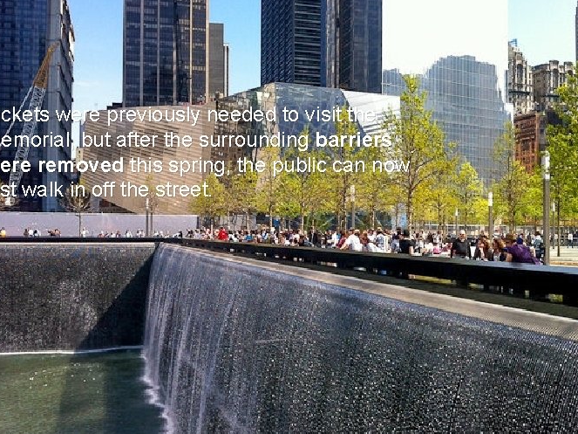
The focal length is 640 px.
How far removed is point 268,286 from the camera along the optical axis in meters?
6.41

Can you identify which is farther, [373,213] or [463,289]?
[373,213]

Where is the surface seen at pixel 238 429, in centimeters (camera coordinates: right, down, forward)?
(-50, 209, 632)

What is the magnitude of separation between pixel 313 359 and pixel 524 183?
39814mm

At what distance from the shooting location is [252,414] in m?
5.95

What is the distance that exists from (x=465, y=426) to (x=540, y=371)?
43cm

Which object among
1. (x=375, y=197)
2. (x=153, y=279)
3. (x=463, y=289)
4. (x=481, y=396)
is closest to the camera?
(x=481, y=396)

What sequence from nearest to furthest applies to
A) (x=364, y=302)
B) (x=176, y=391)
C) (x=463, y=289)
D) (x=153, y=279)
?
(x=364, y=302), (x=463, y=289), (x=176, y=391), (x=153, y=279)

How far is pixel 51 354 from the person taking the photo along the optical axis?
1748cm

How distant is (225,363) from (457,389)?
4.94 metres

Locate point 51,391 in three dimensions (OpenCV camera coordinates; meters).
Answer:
(-4.70, 3.44, 12.66)

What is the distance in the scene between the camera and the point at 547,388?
2.21 meters

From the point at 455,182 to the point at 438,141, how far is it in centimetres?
1999

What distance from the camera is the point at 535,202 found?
54868 millimetres

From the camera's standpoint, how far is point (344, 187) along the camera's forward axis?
38930 mm

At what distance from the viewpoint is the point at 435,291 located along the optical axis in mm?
5057

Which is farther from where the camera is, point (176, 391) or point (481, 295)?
point (176, 391)

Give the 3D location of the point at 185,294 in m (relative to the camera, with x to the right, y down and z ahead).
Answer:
(-1.79, 1.34, 11.08)

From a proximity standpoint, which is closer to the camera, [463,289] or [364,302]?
[364,302]

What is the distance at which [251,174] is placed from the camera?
176 ft

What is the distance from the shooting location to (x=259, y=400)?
5806mm

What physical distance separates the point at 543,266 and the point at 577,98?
19.0 metres

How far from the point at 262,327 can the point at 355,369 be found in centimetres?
234
